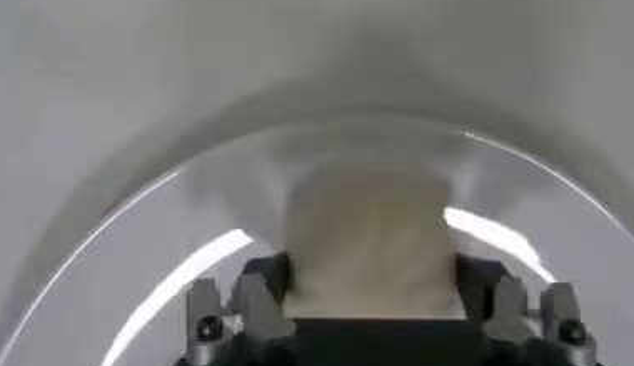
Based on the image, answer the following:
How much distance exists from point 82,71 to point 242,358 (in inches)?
6.07

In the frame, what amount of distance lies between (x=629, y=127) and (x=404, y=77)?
11.4cm

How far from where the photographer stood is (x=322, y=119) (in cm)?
23.3

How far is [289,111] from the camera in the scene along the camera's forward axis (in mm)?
246

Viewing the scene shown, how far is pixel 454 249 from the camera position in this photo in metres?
0.241

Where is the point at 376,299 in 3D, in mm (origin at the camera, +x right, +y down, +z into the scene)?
(26, 50, 243)

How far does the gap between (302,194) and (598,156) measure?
14.3cm

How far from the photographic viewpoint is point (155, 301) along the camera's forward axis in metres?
0.237

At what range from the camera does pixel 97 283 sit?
0.231 meters

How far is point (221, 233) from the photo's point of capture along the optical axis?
0.237 metres

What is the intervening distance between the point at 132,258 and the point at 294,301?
71mm

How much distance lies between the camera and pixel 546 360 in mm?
149

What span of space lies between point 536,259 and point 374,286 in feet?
0.247

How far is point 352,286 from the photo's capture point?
0.241 metres

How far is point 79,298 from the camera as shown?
0.757ft

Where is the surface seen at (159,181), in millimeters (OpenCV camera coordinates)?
(-64, -1, 229)

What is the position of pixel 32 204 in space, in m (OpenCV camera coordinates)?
(-0.120, 0.009, 0.240)
